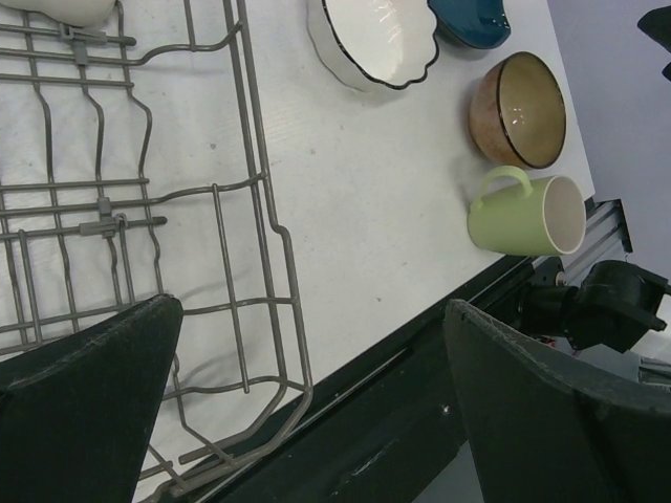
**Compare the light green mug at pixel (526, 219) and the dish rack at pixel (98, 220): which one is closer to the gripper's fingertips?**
The dish rack.

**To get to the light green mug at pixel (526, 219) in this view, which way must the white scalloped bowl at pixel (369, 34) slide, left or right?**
Right.

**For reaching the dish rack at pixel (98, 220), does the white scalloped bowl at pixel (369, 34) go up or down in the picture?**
Down.

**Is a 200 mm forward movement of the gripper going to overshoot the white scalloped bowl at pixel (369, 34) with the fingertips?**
No.

